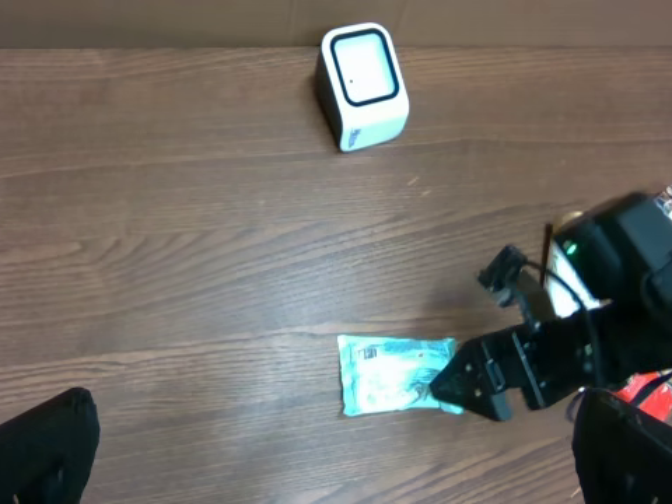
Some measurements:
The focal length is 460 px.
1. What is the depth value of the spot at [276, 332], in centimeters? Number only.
49.5
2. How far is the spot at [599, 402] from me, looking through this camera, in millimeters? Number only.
84
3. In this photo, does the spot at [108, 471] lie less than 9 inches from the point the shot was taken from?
no
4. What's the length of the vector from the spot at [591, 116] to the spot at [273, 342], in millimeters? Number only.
571
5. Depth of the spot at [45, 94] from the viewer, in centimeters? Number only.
52.8
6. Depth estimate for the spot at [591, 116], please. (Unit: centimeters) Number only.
67.9
